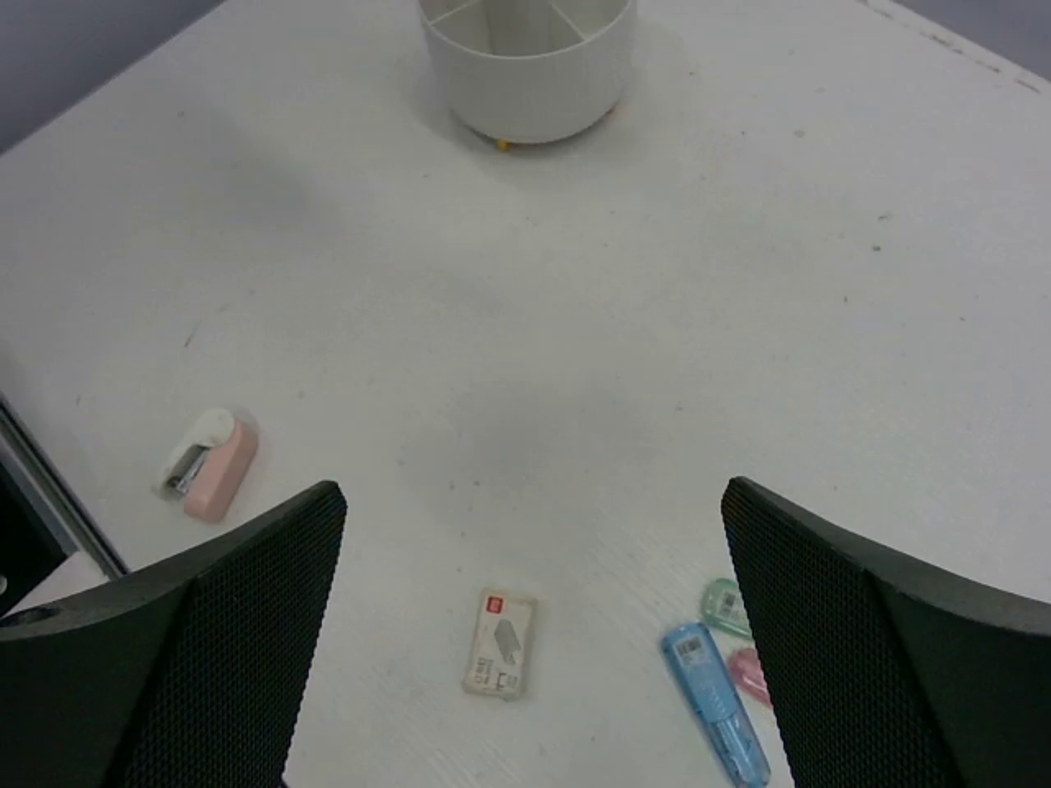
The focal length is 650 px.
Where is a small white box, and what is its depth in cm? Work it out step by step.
Pixel: (501, 631)
Opposite edges: (491, 694), (511, 595)
Size in pixels = √((511 − 491)² + (694 − 595)²) = 101 px
Physical size ≈ 5.3 cm
Distance from the camera = focal length × physical size ÷ size in pixels = 650 × 5.3 ÷ 101 = 34.1 cm
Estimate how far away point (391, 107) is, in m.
0.510
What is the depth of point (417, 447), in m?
0.407
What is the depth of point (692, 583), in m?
0.367
